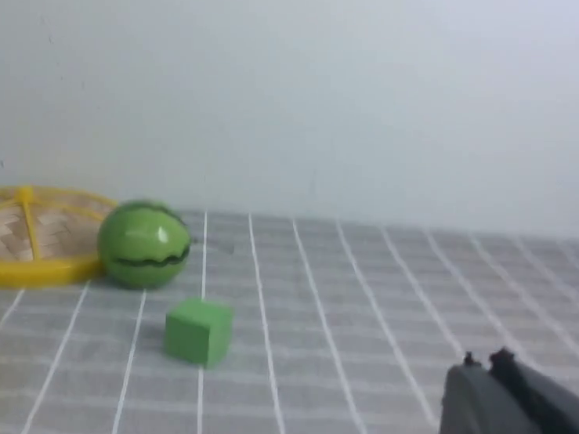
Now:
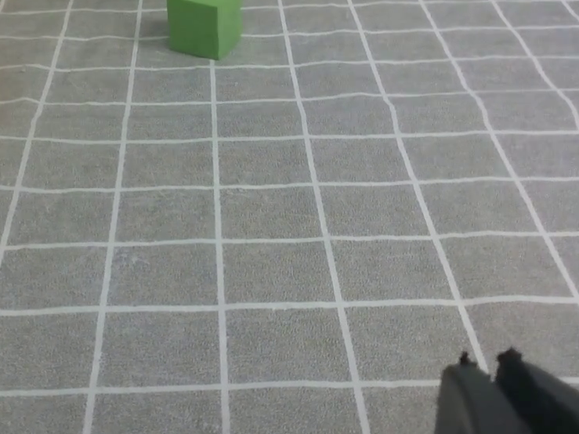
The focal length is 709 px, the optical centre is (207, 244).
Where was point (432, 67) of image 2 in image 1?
[400, 396]
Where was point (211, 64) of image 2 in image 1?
[200, 372]
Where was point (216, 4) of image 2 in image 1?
[209, 323]
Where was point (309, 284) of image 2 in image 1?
out of view
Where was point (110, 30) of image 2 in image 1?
[111, 332]
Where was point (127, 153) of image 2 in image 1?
out of view
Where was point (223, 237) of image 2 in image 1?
out of view
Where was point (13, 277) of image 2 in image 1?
out of view
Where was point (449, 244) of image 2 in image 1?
out of view
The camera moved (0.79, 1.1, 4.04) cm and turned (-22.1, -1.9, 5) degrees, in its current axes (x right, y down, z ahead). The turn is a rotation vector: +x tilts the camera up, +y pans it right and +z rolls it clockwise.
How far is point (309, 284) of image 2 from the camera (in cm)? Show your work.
In image 1: out of view, so can't triangulate
Depth ≈ 30.6 cm
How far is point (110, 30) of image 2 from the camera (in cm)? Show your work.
In image 1: (111, 332)
Lens distortion: small
With the camera's turn undone = (111, 332) rotated by (22.1, 1.9, -5) degrees = (129, 62)
Parallax in y = 62 - 30 = 32 px
Pixels from centre = 62 - 244 = -182 px
Depth = (focal length × move down - pixels from centre × move ahead) / parallax = (709 × 1.1 - (-182) × 4.04) / 32 = (779.9 - (-735.28)) / 32 = 1515.18 / 32 = 47.3 cm
